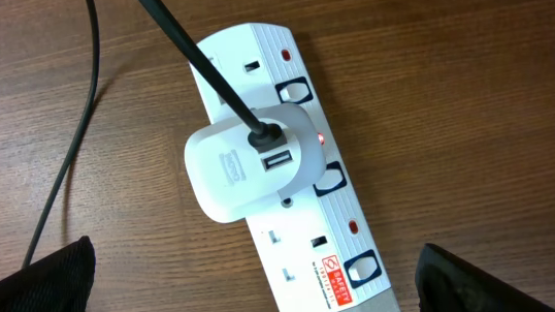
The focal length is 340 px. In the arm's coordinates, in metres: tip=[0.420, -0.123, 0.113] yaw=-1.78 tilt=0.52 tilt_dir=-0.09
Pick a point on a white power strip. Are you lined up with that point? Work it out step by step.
White power strip: at (305, 242)
Going straight down, the gripper lands at: (267, 212)
Gap right in the picture: about 0.022 m
Gap up in the picture: about -0.017 m
Picture right, in the arm's axes = (cos(yaw), sin(yaw)) = (cos(-1.78), sin(-1.78)) = (-0.208, -0.978)
Picture up, in the arm's axes = (-sin(yaw), cos(yaw)) = (0.978, -0.208)
Move = gap right * picture right + gap up * picture up = 0.022 * (-0.208, -0.978) + (-0.017) * (0.978, -0.208) = (-0.021, -0.018) m
Target = tip + move = (0.420, -0.123) + (-0.021, -0.018) = (0.399, -0.141) m
Length of the move = sqrt((-0.021)^2 + (-0.018)^2) = 0.028 m
Lined up (within 0.02 m)? 0.028 >= 0.02, so no
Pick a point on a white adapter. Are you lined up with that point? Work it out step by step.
White adapter: at (238, 168)
Going straight down, the gripper lands at: (267, 212)
Gap right in the picture: about -0.013 m
Gap up in the picture: about 0.024 m
Picture right, in the arm's axes = (cos(yaw), sin(yaw)) = (cos(-1.78), sin(-1.78)) = (-0.208, -0.978)
Picture up, in the arm's axes = (-sin(yaw), cos(yaw)) = (0.978, -0.208)
Move = gap right * picture right + gap up * picture up = -0.013 * (-0.208, -0.978) + 0.024 * (0.978, -0.208) = (0.026, 0.008) m
Target = tip + move = (0.420, -0.123) + (0.026, 0.008) = (0.446, -0.115) m
Length of the move = sqrt(0.026^2 + 0.008^2) = 0.027 m
Lined up (within 0.02 m)? 0.027 >= 0.02, so no
